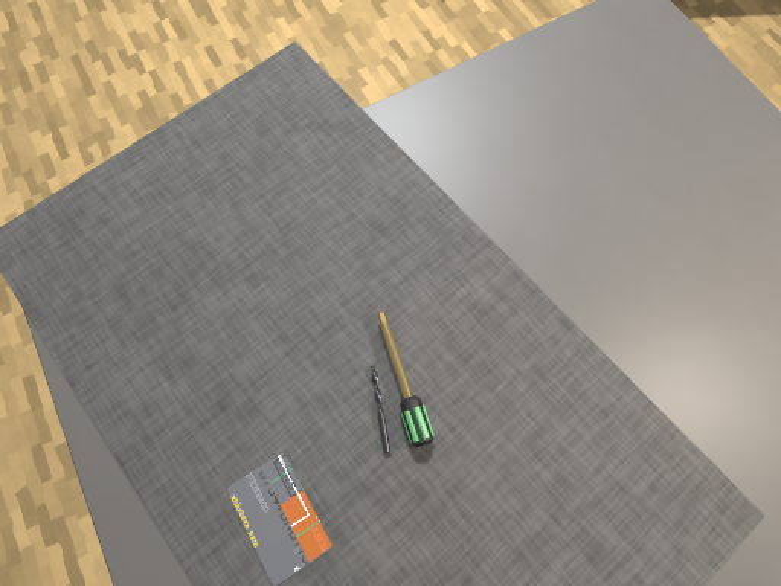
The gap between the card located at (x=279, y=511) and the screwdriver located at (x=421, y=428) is 96 mm.
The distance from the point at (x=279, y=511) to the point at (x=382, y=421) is 110 mm.
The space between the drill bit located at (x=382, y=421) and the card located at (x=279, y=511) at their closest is 73 mm.
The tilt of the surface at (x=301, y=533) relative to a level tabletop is 0 degrees.
